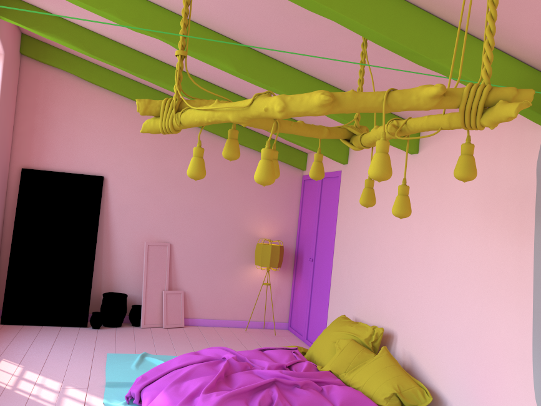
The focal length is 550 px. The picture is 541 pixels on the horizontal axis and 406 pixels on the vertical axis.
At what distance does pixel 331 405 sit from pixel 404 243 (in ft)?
6.28

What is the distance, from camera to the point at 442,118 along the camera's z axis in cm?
257

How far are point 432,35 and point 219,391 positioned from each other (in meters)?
3.25

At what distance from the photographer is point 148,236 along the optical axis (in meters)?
8.58

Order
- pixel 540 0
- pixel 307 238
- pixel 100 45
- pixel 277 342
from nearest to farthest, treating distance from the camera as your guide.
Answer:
pixel 540 0 < pixel 100 45 < pixel 277 342 < pixel 307 238

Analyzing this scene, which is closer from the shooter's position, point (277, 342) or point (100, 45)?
point (100, 45)

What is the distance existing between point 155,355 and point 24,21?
424 cm

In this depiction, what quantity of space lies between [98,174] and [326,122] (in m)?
3.67

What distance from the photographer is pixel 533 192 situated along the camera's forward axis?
4031mm

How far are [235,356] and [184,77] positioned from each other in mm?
3466

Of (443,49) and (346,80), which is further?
(346,80)

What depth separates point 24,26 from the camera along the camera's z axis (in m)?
6.39

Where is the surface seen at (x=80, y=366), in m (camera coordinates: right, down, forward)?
(-2.11, 1.81, 6.13)

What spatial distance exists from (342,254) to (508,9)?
4545 millimetres

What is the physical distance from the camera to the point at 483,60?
2.35 meters

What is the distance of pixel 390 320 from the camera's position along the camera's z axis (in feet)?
19.3

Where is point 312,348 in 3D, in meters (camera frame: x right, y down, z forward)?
(0.48, 1.64, 6.22)

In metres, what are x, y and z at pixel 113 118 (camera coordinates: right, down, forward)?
(-2.39, -1.29, 8.43)

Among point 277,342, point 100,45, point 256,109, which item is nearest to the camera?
point 256,109

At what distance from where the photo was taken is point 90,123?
27.4 feet

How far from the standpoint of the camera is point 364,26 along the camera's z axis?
11.0ft

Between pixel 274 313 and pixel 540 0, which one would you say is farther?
pixel 274 313

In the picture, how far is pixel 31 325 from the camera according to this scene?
7739 millimetres
